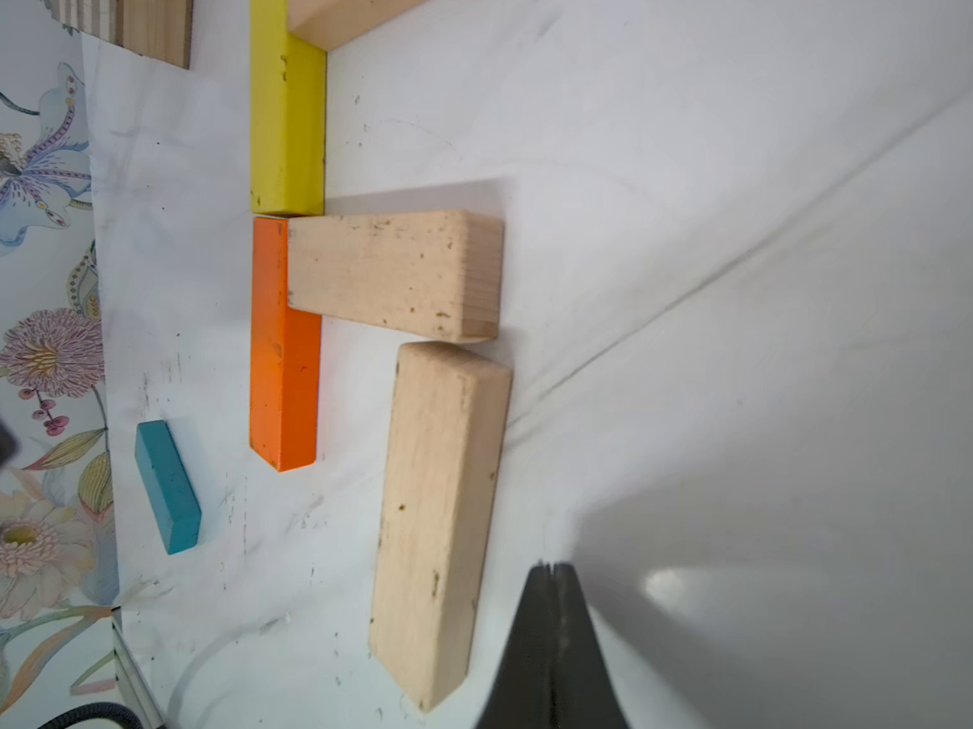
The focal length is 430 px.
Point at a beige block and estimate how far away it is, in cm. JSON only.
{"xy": [335, 13], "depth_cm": 13.0}
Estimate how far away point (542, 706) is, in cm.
6.3
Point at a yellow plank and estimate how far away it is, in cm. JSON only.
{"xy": [288, 64], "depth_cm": 14.1}
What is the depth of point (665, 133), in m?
0.081
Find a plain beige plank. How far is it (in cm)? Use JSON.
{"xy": [394, 271], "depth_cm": 11.3}
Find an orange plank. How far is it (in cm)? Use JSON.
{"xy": [279, 404], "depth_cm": 15.7}
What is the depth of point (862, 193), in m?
0.065
